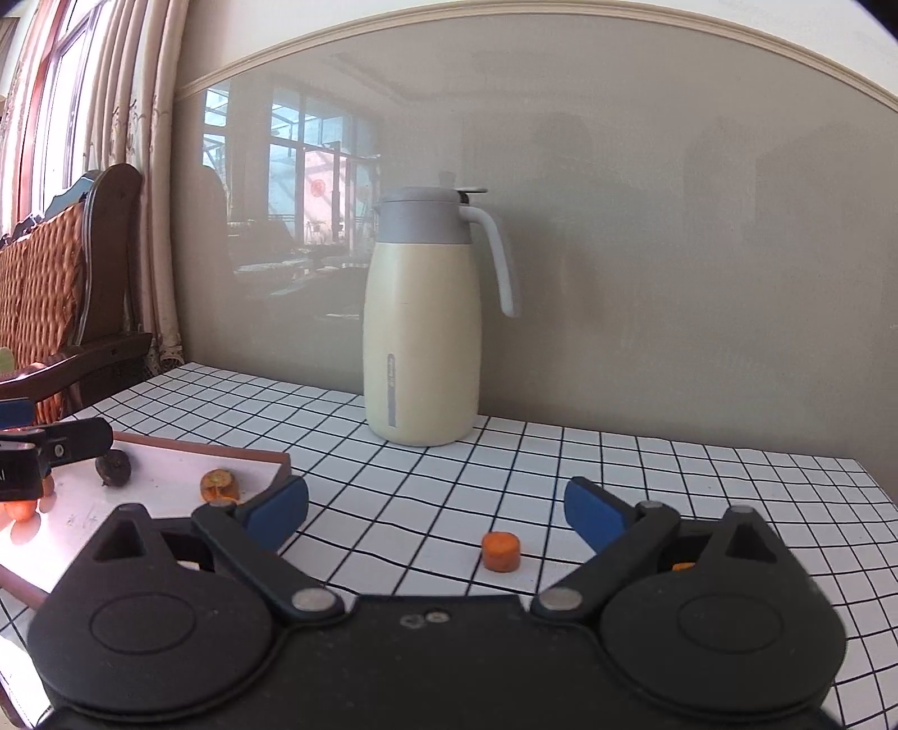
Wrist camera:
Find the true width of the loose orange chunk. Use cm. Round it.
3
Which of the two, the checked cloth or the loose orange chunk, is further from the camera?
checked cloth
